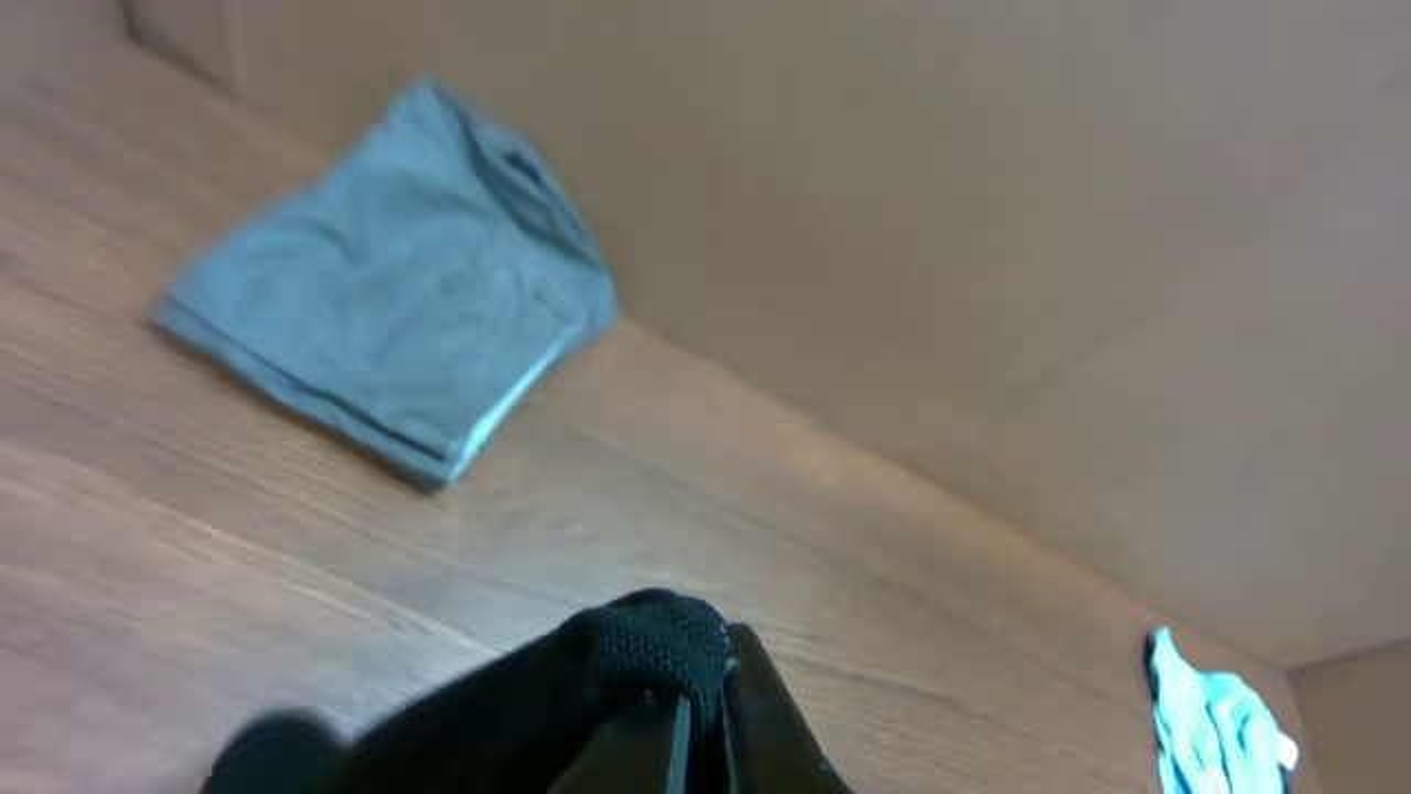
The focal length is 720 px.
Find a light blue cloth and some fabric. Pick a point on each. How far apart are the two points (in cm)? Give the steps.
Light blue cloth: pixel (1226, 750), depth ~ 85.3 cm
Fabric: pixel (400, 296), depth ~ 58.3 cm
Gap in the image plane ~ 101.2 cm
Depth gap = 85.3 - 58.3 = 27.0 cm
Total distance = sqrt(gap in the image plane**2 + depth gap**2) = sqrt(101.2**2 + 27.0**2) = 104.7 cm
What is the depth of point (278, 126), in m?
0.691
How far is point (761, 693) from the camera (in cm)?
7.0
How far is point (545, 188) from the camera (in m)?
0.642
